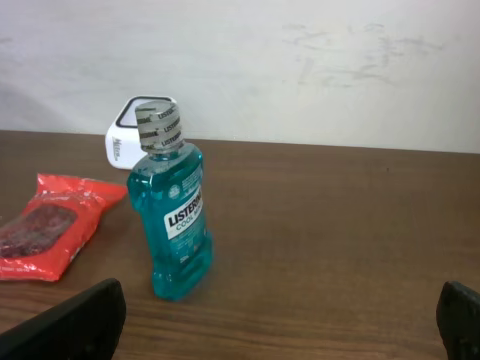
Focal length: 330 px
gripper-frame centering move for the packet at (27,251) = left 24.3 centimeters and down 12.0 centimeters
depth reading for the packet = 30.8 centimeters
